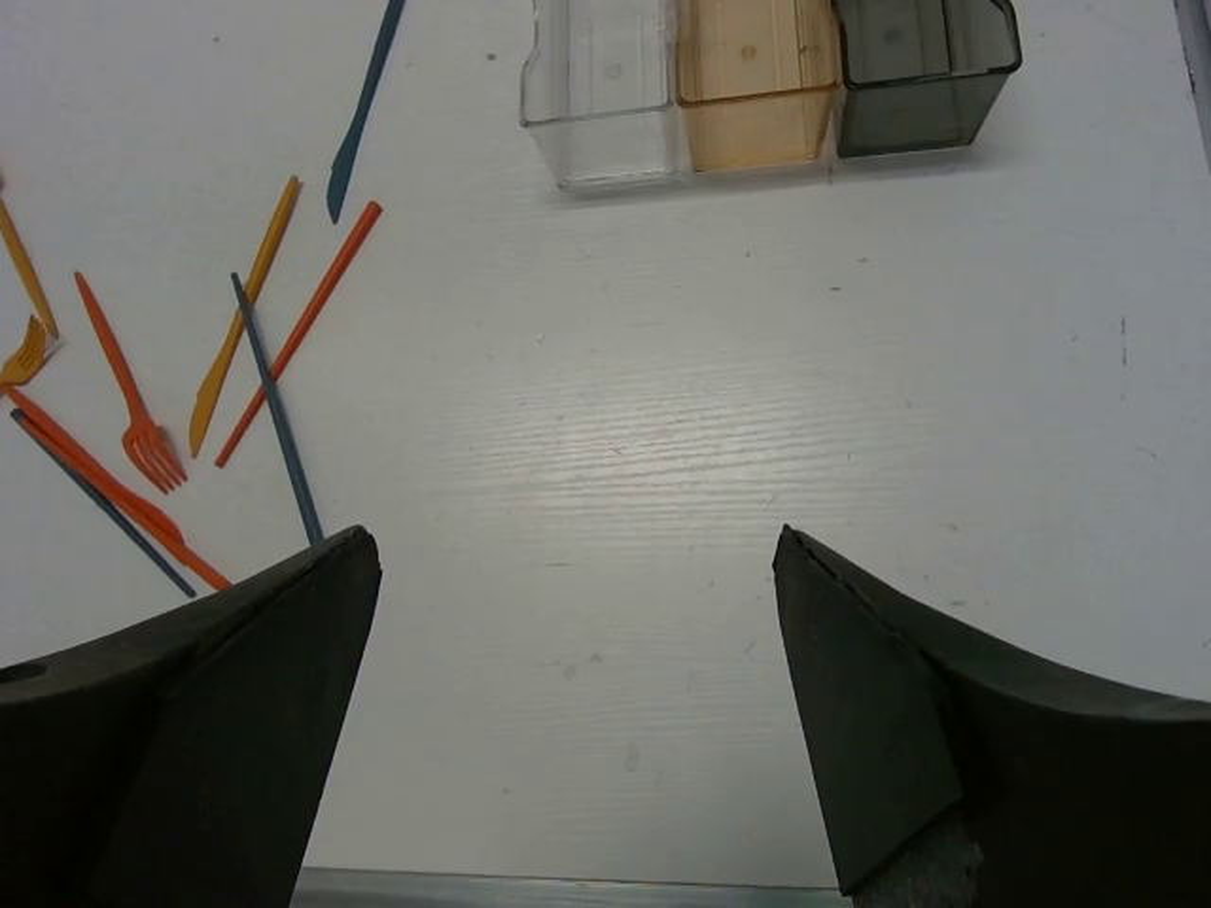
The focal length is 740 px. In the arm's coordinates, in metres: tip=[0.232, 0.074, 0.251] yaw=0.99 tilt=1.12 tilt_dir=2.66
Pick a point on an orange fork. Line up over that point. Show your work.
Orange fork: at (144, 443)
Spot straight below the gripper: (684, 602)
Offset right in the picture ~ -0.333 m
Offset up in the picture ~ 0.095 m
Picture right, in the arm's axes = (cos(yaw), sin(yaw)) = (cos(0.99), sin(0.99)) = (0.549, 0.836)
Picture up, in the arm's axes = (-sin(yaw), cos(yaw)) = (-0.836, 0.549)
Move = offset right * picture right + offset up * picture up = -0.333 * (0.549, 0.836) + 0.095 * (-0.836, 0.549) = (-0.262, -0.226) m
Target = tip + move = (0.232, 0.074) + (-0.262, -0.226) = (-0.030, -0.152) m
Distance to move = sqrt((-0.262)**2 + (-0.226)**2) = 0.346 m
Already lined up (within 0.02 m)? 0.346 >= 0.02, so no
